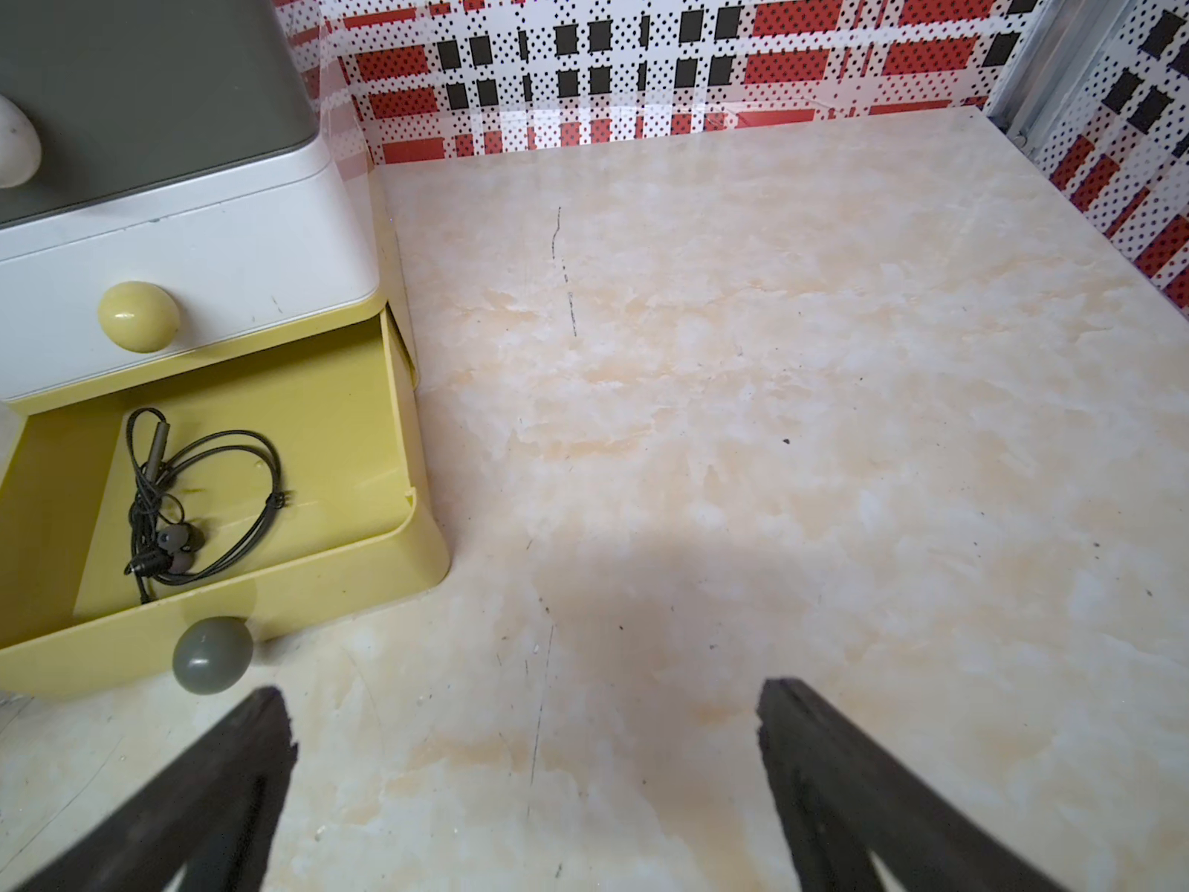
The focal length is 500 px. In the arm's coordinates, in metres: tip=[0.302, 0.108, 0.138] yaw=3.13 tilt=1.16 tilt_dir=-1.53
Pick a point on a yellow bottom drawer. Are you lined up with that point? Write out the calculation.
Yellow bottom drawer: pixel (4, 627)
Where the gripper would land if it went straight down: (566, 805)
Offset right in the image ~ -0.247 m
Offset up in the image ~ 0.059 m
Image right, in the arm's axes = (cos(yaw), sin(yaw)) = (cos(3.13), sin(3.13)) = (-1.000, 0.012)
Image up, in the arm's axes = (-sin(yaw), cos(yaw)) = (-0.012, -1.000)
Move = offset right * image right + offset up * image up = -0.247 * (-1.000, 0.012) + 0.059 * (-0.012, -1.000) = (0.246, -0.062) m
Goal = tip + move = (0.302, 0.108) + (0.246, -0.062) = (0.548, 0.046) m
Length of the move = sqrt(0.246**2 + (-0.062)**2) = 0.254 m
Lined up (within 0.02 m)? 0.254 >= 0.02, so no
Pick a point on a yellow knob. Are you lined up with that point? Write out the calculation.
Yellow knob: pixel (138, 314)
Where the gripper would land if it went straight down: (566, 805)
Offset right in the image ~ -0.168 m
Offset up in the image ~ 0.151 m
Image right, in the arm's axes = (cos(yaw), sin(yaw)) = (cos(3.13), sin(3.13)) = (-1.000, 0.012)
Image up, in the arm's axes = (-sin(yaw), cos(yaw)) = (-0.012, -1.000)
Move = offset right * image right + offset up * image up = -0.168 * (-1.000, 0.012) + 0.151 * (-0.012, -1.000) = (0.166, -0.153) m
Goal = tip + move = (0.302, 0.108) + (0.166, -0.153) = (0.468, -0.045) m
Length of the move = sqrt(0.166**2 + (-0.153)**2) = 0.226 m
Lined up (within 0.02 m)? 0.226 >= 0.02, so no
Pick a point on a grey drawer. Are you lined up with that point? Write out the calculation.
Grey drawer: pixel (157, 91)
Where the gripper would land if it went straight down: (566, 805)
Offset right in the image ~ -0.125 m
Offset up in the image ~ 0.180 m
Image right, in the arm's axes = (cos(yaw), sin(yaw)) = (cos(3.13), sin(3.13)) = (-1.000, 0.012)
Image up, in the arm's axes = (-sin(yaw), cos(yaw)) = (-0.012, -1.000)
Move = offset right * image right + offset up * image up = -0.125 * (-1.000, 0.012) + 0.180 * (-0.012, -1.000) = (0.123, -0.181) m
Goal = tip + move = (0.302, 0.108) + (0.123, -0.181) = (0.425, -0.073) m
Length of the move = sqrt(0.123**2 + (-0.181)**2) = 0.219 m
Lined up (within 0.02 m)? 0.219 >= 0.02, so no
